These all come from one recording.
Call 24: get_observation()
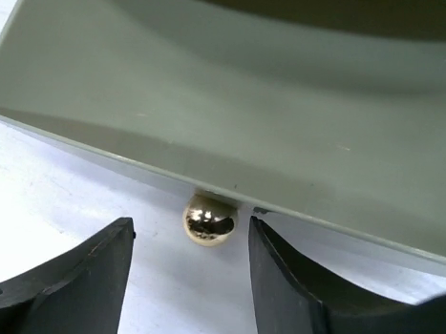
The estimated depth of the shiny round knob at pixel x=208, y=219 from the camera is 5.9 inches.
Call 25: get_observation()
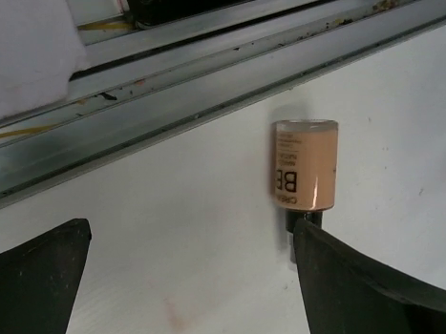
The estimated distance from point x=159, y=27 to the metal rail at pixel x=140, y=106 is 1.7 inches.
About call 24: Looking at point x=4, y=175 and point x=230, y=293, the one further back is point x=4, y=175.
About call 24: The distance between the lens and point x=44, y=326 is 2.7 inches.
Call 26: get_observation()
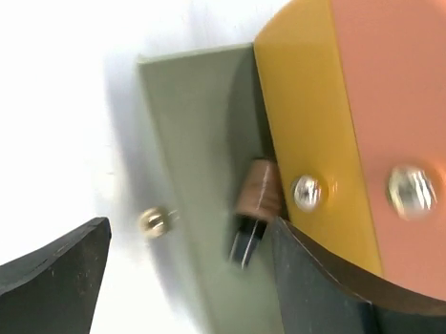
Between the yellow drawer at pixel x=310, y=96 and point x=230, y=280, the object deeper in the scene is point x=230, y=280.
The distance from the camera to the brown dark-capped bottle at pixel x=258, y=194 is 10.9 inches.
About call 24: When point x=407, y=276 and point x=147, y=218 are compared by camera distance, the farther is point x=147, y=218.
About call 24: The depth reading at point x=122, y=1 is 7.2 inches.
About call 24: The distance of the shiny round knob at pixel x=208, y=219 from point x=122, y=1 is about 4.6 inches.
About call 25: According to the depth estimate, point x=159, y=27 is 7.7 inches from the camera.
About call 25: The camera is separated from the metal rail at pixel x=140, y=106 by 7.7 inches.
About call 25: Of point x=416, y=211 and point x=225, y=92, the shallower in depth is point x=225, y=92.
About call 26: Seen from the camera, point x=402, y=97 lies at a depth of 7.0 inches.
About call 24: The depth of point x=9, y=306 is 2.4 inches.
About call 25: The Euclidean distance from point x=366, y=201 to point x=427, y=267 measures 5.1 inches.
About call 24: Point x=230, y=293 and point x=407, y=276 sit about 3.5 inches from each other.
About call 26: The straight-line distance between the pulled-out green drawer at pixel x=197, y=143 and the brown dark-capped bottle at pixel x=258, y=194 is 2.3 inches.
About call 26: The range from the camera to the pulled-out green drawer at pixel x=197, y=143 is 11.0 inches.
